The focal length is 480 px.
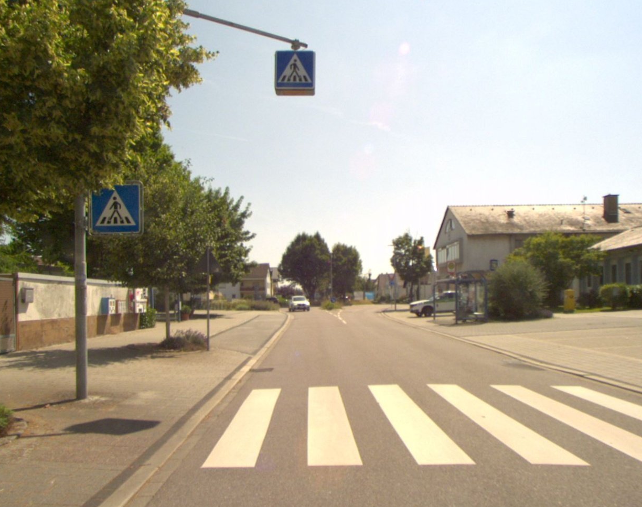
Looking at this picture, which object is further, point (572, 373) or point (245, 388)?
point (572, 373)

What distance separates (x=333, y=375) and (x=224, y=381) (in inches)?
89.3

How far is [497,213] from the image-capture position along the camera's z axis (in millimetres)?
52091

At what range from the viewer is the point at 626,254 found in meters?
33.6

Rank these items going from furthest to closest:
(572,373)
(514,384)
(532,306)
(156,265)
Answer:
(532,306) > (156,265) > (572,373) > (514,384)

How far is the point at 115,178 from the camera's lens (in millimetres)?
3879

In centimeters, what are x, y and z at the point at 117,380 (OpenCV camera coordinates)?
(-408, 256, 926)

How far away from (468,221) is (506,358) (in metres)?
39.4

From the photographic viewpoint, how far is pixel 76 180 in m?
3.79

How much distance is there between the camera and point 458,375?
9.66 meters

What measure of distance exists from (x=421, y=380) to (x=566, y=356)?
5244mm

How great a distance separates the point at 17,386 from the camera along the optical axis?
836 centimetres

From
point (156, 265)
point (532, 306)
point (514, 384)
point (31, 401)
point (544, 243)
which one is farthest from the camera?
point (544, 243)

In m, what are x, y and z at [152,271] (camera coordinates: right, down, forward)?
(-4.49, 0.52, 12.69)

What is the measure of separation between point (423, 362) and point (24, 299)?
10.2m

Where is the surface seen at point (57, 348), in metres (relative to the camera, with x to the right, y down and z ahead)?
(-7.59, 2.77, 13.44)

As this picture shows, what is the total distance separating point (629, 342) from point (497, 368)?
20.6 ft

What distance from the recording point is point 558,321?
22.8 meters

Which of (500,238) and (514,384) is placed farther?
(500,238)

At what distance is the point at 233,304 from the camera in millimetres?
55205

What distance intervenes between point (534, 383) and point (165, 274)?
8922 millimetres

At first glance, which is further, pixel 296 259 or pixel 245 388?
pixel 296 259

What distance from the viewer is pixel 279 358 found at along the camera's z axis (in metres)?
13.2
